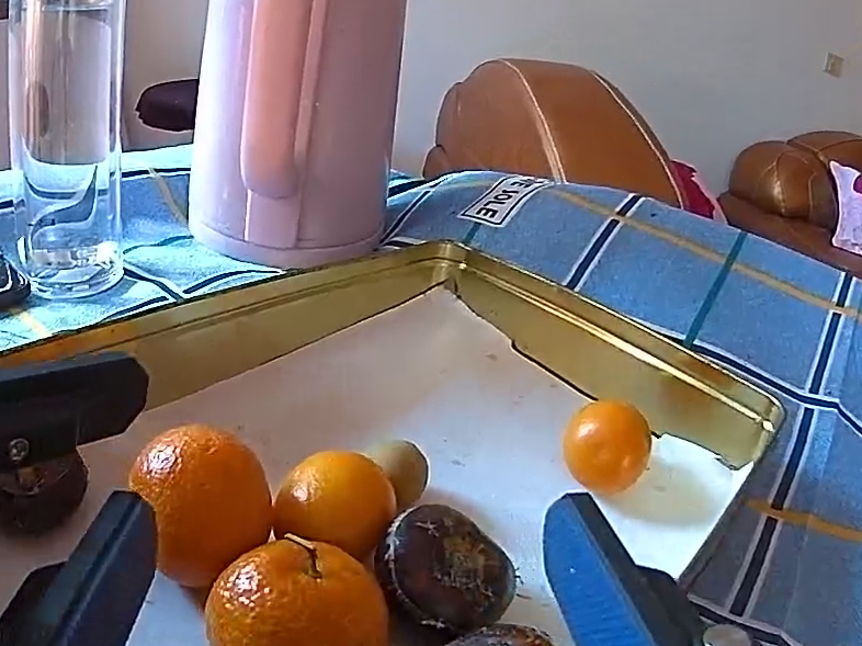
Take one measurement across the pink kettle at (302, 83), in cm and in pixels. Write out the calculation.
Real span ≈ 12.5 cm
Endpoints: (199, 73), (397, 93)
Apparent span = √((397 - 199)² + (93 - 73)²) = 199 px
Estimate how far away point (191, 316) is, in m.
0.257
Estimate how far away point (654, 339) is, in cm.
27.4
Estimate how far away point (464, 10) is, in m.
2.195
